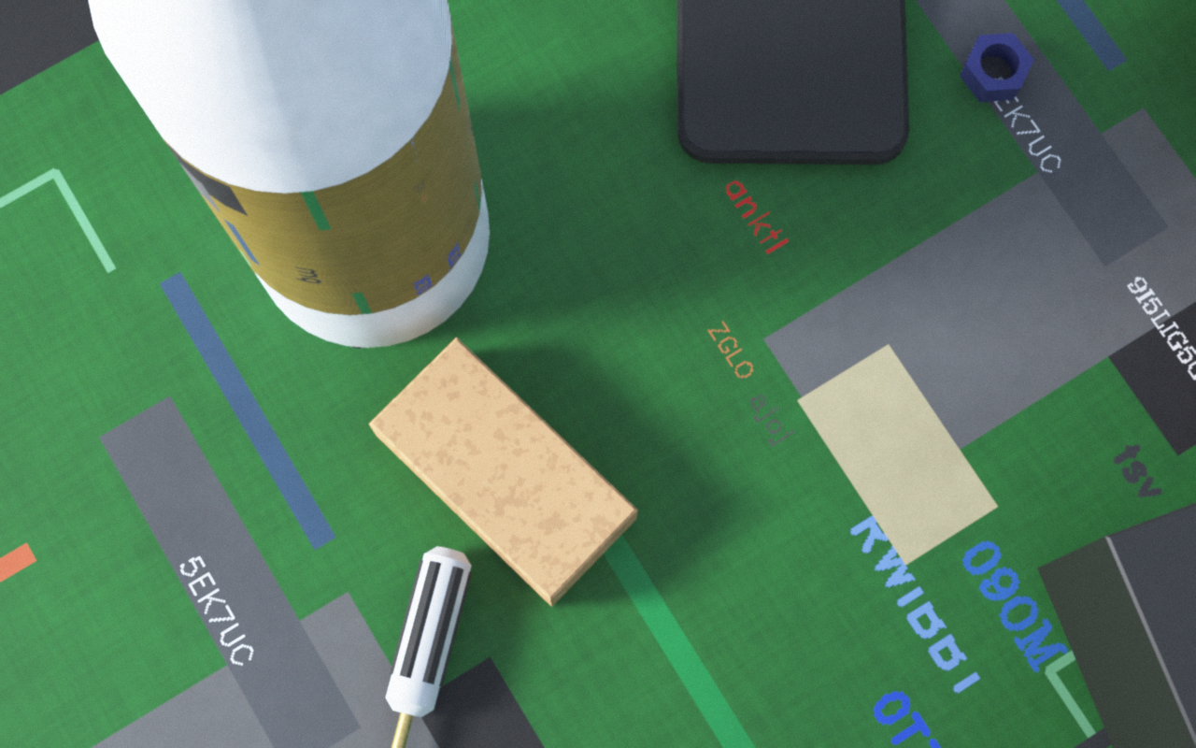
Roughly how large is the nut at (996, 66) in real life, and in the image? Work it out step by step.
Actual size: about 2.5 cm
Edges: (980, 101), (1013, 33)
Size in the image = sqrt((1013 - 980)^2 + (101 - 33)^2) = 76 px
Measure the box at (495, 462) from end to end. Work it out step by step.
Actual size: about 7.7 cm
Edges: (412, 382), (596, 559)
Size in the image = sqrt((596 - 412)^2 + (559 - 382)^2) = 255 px
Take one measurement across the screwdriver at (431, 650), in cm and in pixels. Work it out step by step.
Actual size: about 1.6 cm
Edges: (398, 642), (449, 655)
Size in the image = sqrt((449 - 398)^2 + (655 - 642)^2) = 53 px
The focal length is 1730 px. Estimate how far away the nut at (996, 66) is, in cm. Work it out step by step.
Distance from the camera = focal length * actual size / size in the image = 1730 * 2.5 / 76 = 56.9 cm
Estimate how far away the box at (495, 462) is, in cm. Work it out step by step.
Distance from the camera = focal length * actual size / size in the image = 1730 * 7.7 / 255 = 52.2 cm
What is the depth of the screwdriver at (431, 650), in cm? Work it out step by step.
Distance from the camera = focal length * actual size / size in the image = 1730 * 1.6 / 53 = 52.2 cm
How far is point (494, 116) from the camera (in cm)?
56.6
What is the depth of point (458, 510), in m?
0.517
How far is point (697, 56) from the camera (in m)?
0.562
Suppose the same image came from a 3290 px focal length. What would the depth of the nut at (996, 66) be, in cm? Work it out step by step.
Distance from the camera = focal length * actual size / size in the image = 3290 * 2.5 / 76 = 108.2 cm
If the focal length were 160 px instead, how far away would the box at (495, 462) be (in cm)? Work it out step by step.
Distance from the camera = focal length * actual size / size in the image = 160 * 7.7 / 255 = 4.8 cm
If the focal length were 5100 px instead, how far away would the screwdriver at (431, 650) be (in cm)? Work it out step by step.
Distance from the camera = focal length * actual size / size in the image = 5100 * 1.6 / 53 = 154.0 cm
